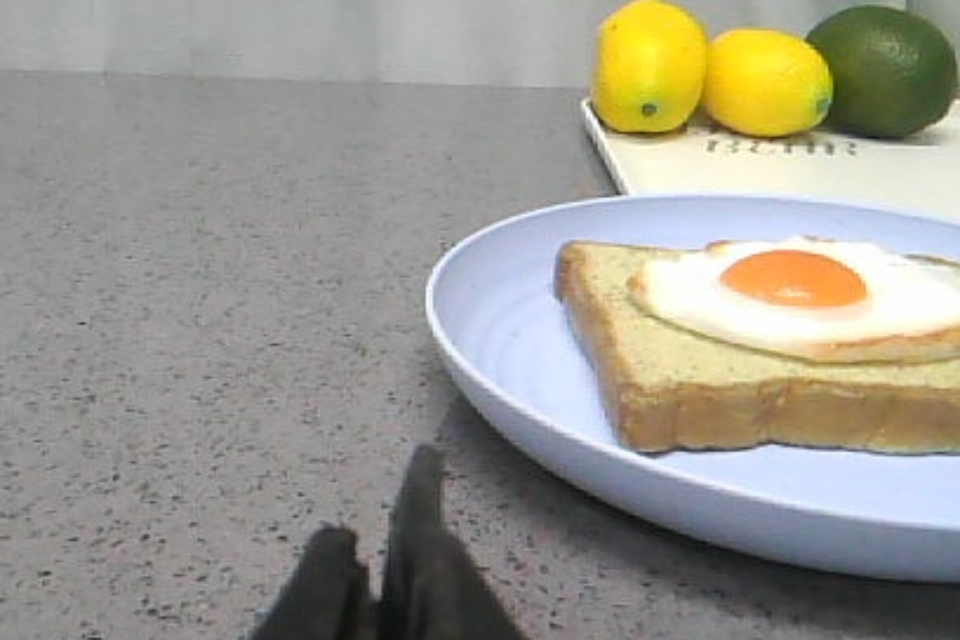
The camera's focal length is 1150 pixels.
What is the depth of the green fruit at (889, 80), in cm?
62.1
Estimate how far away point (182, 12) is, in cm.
75.2
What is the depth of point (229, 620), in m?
0.25
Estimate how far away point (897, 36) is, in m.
0.61
